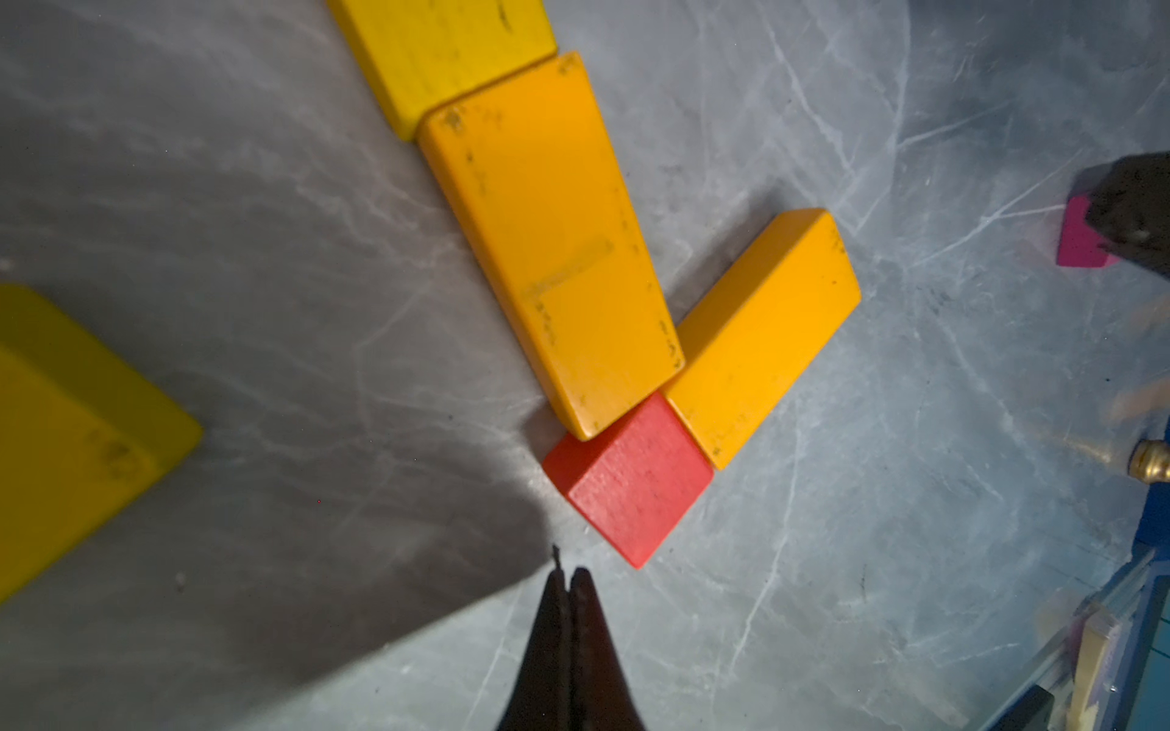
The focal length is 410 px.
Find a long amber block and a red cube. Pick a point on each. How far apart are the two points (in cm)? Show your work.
Long amber block: pixel (551, 240), depth ≈ 7.5 cm
Red cube: pixel (632, 480), depth ≈ 9.4 cm
Difference in the image plane ≈ 5.0 cm
Depth difference = 9.4 − 7.5 = 1.9 cm
Straight-line distance = √(difference in the image plane² + depth difference²) = √(5.0² + 1.9²) = 5.3 cm
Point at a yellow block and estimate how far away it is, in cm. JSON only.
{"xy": [444, 50], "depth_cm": 6.3}
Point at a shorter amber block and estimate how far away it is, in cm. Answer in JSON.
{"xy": [767, 328], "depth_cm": 10.2}
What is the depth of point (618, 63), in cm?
8.8
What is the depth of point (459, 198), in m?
0.070
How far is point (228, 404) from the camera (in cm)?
7.1
